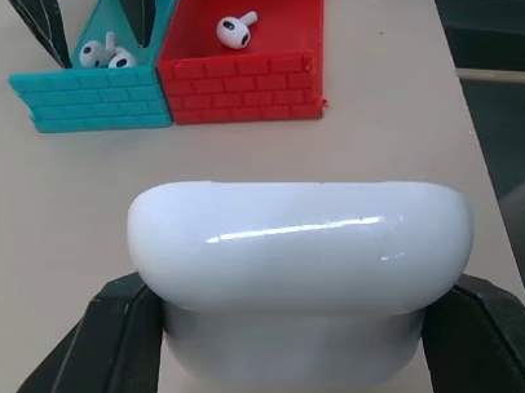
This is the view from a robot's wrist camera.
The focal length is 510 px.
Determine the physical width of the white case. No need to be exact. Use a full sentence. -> To grasp the white case, the gripper must open about 47 millimeters.
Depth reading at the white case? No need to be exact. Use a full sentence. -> Along the camera's viewing axis, the white case is 73 millimeters out.
